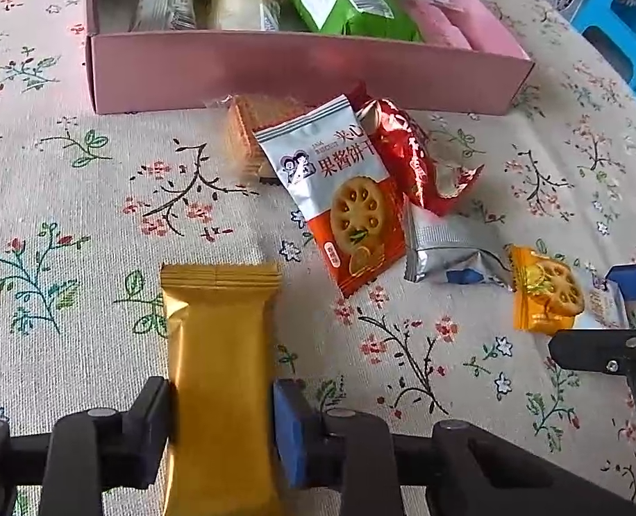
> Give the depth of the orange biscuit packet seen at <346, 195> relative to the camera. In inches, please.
7.9 in
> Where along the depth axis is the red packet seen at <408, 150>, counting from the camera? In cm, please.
21.7 cm
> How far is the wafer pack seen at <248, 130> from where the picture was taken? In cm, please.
20.6 cm
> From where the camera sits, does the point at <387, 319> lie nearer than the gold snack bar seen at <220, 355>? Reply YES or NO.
NO
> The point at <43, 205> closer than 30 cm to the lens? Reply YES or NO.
YES
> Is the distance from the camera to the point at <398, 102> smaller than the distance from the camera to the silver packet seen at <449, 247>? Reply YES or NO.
NO
